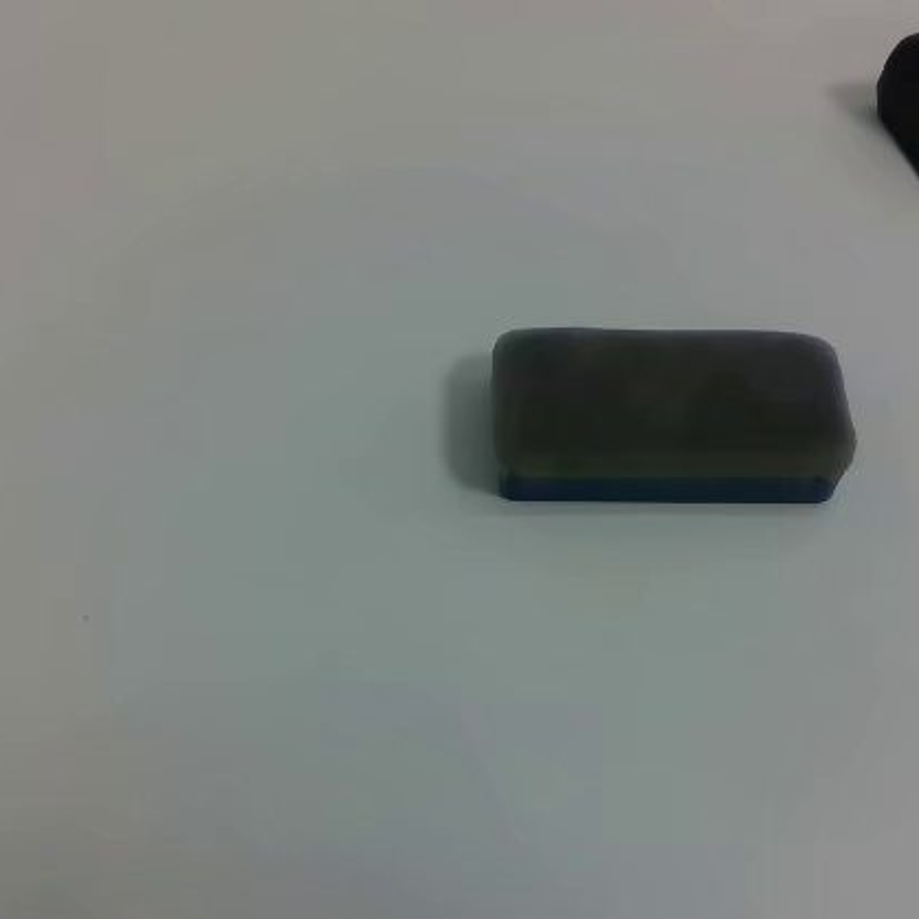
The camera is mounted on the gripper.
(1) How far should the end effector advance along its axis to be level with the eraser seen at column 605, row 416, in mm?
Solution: 295
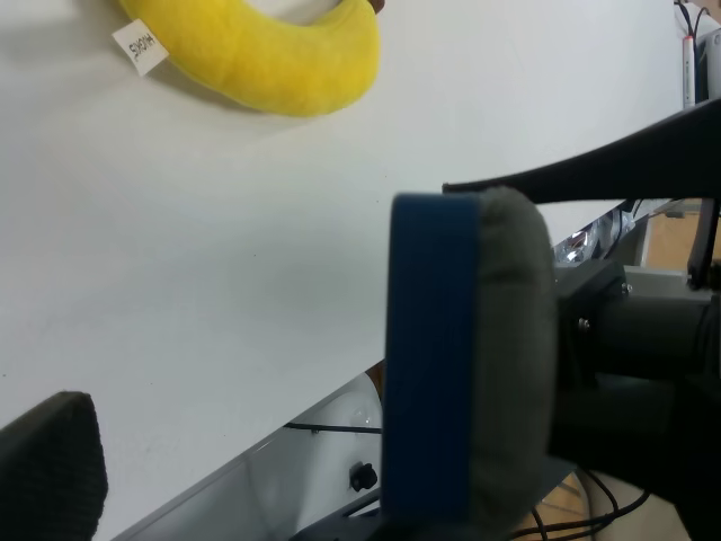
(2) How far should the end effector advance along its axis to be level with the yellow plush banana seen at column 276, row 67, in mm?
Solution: 252
